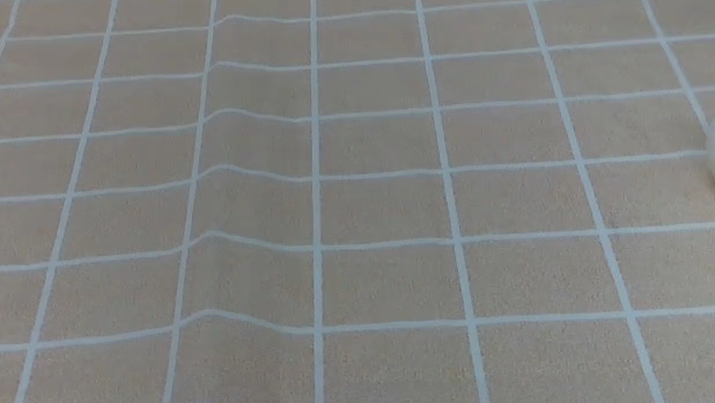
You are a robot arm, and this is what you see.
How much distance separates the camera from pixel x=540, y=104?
407 millimeters
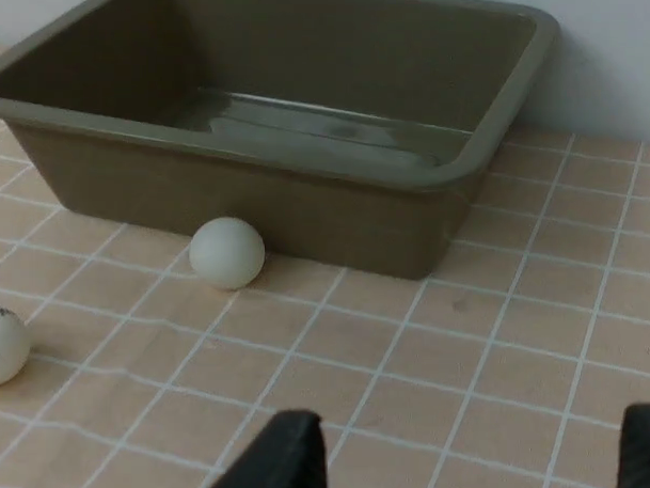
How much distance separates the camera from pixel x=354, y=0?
656 millimeters
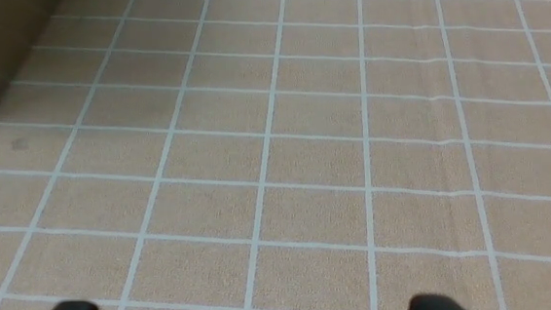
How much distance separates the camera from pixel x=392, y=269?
360 millimeters
